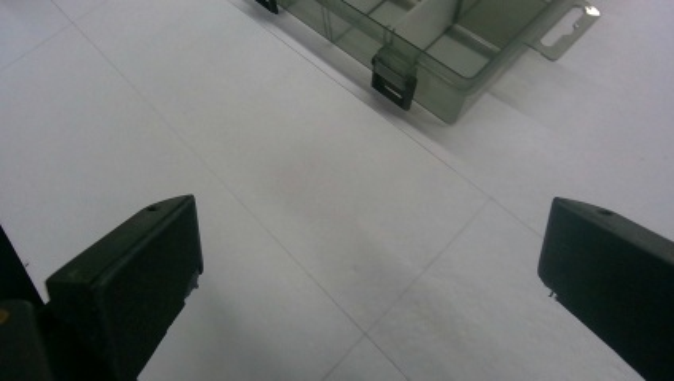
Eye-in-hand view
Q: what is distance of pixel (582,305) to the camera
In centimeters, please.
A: 7.9 centimeters
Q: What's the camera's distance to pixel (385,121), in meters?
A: 0.200 meters
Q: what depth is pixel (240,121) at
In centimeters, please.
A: 21.0 centimeters
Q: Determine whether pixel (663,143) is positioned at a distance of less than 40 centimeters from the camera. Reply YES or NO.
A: YES
